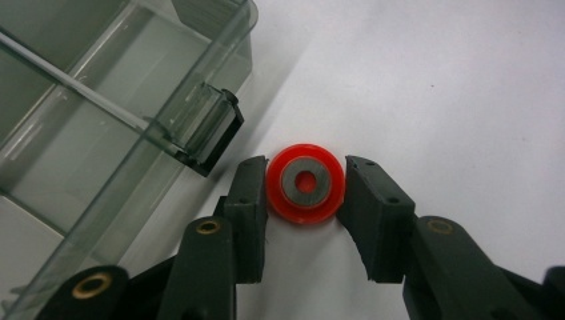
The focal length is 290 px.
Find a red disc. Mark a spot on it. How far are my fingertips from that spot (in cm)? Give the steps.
Where the fingertips would meet: pixel (307, 179), depth ≈ 11.4 cm
Red disc: pixel (308, 156), depth ≈ 9.3 cm
Forward = object depth - fingertip depth = 9.3 - 11.4 = -2.1 cm
Right of the fingertips ≈ -0.1 cm
Down from the fingertips ≈ -0.9 cm
Distance = √(forward² + right² + down²) = √((-2.1)² + (-0.1)² + (-0.9)²) = 2.3 cm
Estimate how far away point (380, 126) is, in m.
0.12
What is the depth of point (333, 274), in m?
0.11
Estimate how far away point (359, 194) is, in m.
0.08
